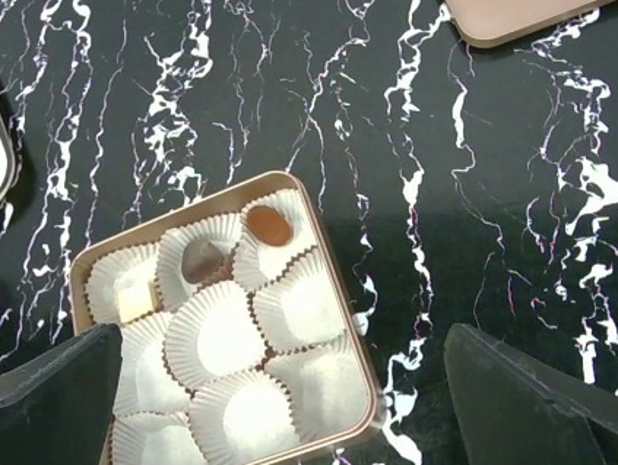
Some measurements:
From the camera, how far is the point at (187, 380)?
38.2 centimetres
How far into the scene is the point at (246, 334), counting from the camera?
38.8 centimetres
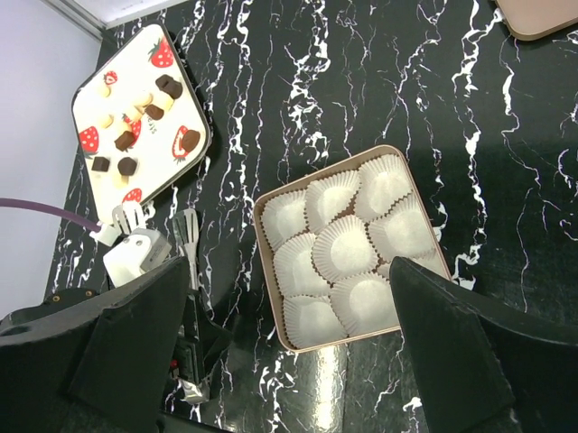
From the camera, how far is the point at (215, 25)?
61.5 centimetres
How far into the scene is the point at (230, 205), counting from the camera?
51.4 centimetres
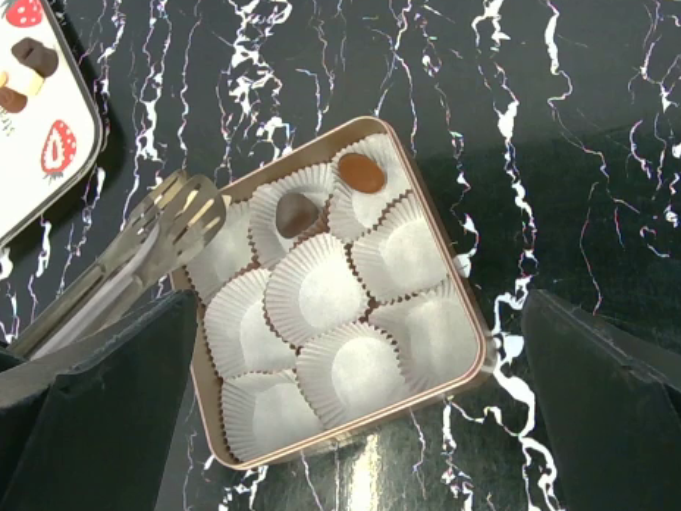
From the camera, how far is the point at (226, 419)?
39.0 centimetres
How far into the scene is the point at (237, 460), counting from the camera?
37.0 centimetres
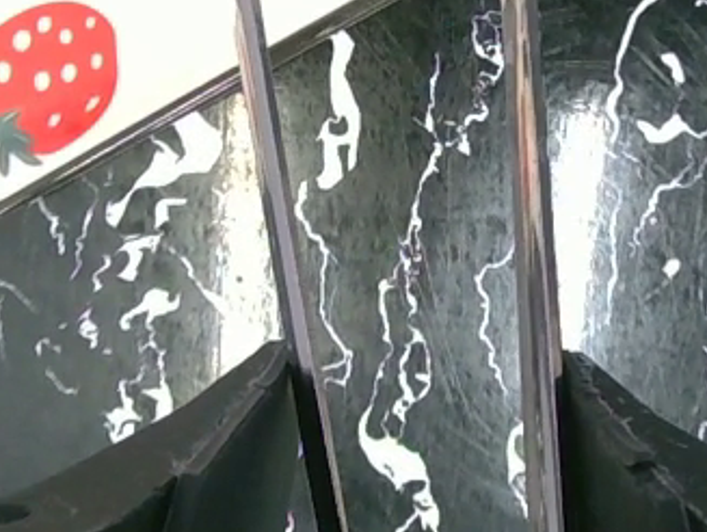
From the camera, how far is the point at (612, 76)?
26.9 centimetres
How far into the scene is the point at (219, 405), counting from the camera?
11.1 centimetres
